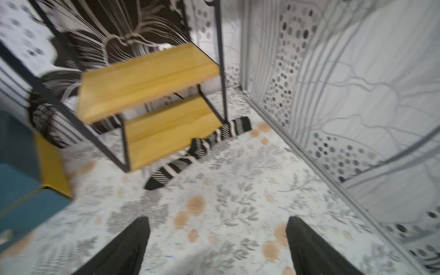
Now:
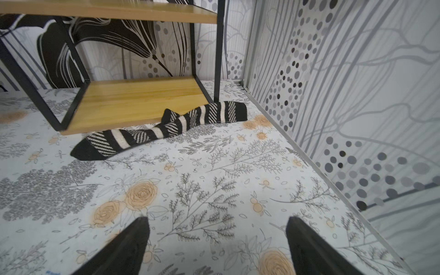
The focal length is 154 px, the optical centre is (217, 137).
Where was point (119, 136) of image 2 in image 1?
[169, 168]
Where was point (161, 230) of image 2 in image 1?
[215, 223]
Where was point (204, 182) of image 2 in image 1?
[232, 188]
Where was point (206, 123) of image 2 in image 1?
[222, 140]
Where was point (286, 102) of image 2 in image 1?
[280, 104]
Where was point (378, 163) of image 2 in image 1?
[348, 152]
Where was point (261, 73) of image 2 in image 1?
[256, 78]
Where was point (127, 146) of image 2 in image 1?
[176, 174]
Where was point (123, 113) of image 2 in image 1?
[161, 146]
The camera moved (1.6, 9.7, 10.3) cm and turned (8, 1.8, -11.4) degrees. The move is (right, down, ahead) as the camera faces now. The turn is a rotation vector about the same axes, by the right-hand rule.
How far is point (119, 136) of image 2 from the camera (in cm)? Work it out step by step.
Match in image 1: (169, 168)
Lens distortion: small
Without the rotation = (169, 168) rotated by (-8, -1.8, 11.4) degrees = (154, 180)
Disparity in y = 180 - 136 = 44 px
Pixels from centre = 180 - 137 = 43 px
Depth = (focal length · move down - pixels from centre · move ahead) / disparity = (154 · 9.7 - 43 · 10.3) / 44 = (1493.8 - 442.9) / 44 = 1050.9 / 44 = 23.9 cm
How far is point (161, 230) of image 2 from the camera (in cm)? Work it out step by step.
Match in image 1: (215, 223)
Lens distortion: small, but non-square pixels can throw off triangulation
Depth by eye ≈ 18.0 cm
